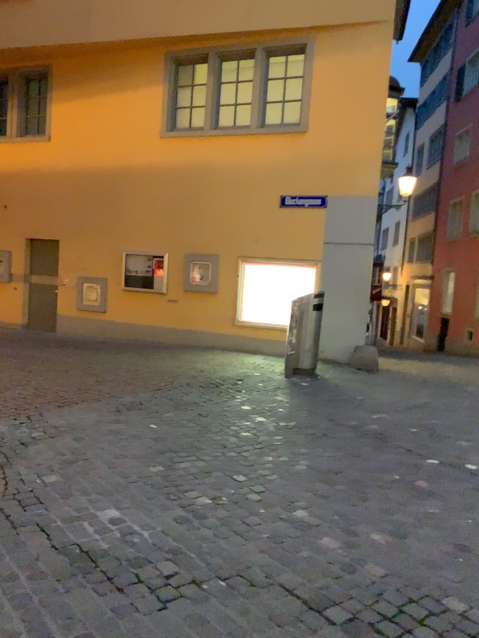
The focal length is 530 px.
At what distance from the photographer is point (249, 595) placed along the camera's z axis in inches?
89.4

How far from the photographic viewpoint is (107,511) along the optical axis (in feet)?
9.77

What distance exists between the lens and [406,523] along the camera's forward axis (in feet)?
9.97

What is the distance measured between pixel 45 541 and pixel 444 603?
188cm

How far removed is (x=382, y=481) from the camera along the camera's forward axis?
12.1ft

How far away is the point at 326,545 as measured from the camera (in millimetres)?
2727

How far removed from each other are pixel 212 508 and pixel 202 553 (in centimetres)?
51

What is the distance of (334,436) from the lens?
470 cm

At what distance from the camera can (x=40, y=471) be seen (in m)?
3.49

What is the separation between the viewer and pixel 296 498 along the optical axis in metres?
3.31

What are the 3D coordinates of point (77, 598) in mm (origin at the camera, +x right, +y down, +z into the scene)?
(-665, 1182, 2178)

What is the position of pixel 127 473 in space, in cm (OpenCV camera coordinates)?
(-75, 108, 354)

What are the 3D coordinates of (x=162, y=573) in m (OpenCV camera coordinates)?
(-0.35, 1.19, 2.39)

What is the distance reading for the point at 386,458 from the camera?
4.17 m
